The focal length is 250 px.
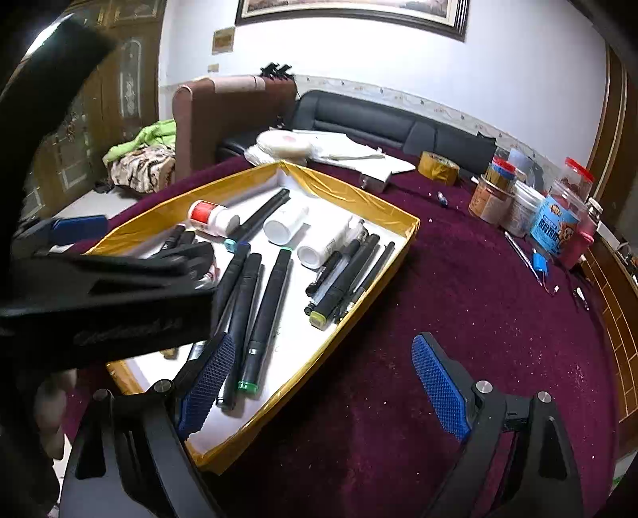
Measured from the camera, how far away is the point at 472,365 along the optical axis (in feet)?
0.599

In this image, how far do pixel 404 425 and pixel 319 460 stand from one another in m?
0.065

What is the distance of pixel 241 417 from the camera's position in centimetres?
13.2

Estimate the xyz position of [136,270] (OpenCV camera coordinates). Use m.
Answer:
(-0.078, 0.000, 0.082)

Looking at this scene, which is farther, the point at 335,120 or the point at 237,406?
the point at 335,120

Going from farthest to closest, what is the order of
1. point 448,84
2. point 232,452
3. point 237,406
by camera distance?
point 448,84, point 237,406, point 232,452

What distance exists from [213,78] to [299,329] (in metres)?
1.444

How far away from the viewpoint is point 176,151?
1.135m

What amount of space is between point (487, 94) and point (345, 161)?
4.861 feet

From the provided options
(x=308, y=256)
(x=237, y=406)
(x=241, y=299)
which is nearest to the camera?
(x=237, y=406)

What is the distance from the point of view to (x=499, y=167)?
348 mm

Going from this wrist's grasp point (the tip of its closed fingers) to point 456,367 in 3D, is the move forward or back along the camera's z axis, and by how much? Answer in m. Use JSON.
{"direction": "back", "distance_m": 0.048}

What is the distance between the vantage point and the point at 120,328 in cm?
5.7

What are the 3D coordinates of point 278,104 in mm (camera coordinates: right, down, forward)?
(-297, -1176, 1443)

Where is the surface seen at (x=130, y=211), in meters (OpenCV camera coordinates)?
(-0.279, -0.085, 0.272)

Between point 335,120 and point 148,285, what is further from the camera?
point 335,120

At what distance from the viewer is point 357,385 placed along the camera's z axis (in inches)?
6.41

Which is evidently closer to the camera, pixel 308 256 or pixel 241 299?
pixel 241 299

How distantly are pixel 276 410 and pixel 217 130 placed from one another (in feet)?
4.797

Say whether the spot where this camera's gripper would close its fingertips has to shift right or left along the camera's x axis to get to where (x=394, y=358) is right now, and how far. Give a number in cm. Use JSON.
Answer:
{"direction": "right", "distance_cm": 5.9}

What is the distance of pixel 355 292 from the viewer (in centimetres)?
22.0

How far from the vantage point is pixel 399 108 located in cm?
132.0

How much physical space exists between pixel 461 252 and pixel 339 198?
0.193 metres

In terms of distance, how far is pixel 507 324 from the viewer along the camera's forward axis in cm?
22.5

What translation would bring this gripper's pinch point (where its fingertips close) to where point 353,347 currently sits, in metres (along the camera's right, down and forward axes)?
(0.025, 0.025, 0.057)

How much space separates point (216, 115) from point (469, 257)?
139.0 centimetres

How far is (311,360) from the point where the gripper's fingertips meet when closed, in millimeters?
19
